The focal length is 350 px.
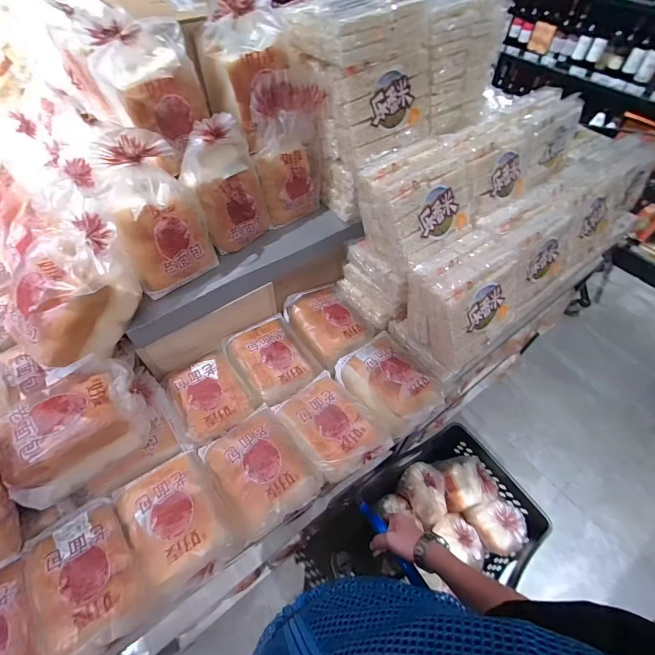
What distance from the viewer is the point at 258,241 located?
766 mm

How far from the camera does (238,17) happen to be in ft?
1.824

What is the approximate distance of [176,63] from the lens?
52.3 centimetres

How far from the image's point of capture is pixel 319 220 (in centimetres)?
80.6

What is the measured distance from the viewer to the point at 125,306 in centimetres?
57.9

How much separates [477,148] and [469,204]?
10.8 cm

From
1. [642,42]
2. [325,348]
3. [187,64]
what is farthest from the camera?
[642,42]

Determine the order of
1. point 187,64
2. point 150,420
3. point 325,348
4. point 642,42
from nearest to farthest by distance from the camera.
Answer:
point 187,64, point 150,420, point 325,348, point 642,42

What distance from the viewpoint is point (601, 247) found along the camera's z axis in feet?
3.060

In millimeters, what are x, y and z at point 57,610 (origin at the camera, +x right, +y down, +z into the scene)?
(-372, 391, 478)

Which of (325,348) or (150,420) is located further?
(325,348)

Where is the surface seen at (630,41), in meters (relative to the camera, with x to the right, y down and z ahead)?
(1.493, -1.411, 1.704)

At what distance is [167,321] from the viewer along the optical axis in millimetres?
656

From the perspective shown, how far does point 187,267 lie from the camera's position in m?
0.637

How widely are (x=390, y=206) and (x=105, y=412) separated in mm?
586

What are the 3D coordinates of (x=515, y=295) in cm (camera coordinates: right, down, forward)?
(39.6, -6.7, 72.9)

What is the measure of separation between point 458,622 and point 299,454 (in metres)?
0.387

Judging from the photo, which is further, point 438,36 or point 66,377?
point 438,36

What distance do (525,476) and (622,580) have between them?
1.413 ft

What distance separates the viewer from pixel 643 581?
4.197 ft

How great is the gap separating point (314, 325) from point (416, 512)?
67.4cm

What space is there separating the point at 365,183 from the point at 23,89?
30.04 inches
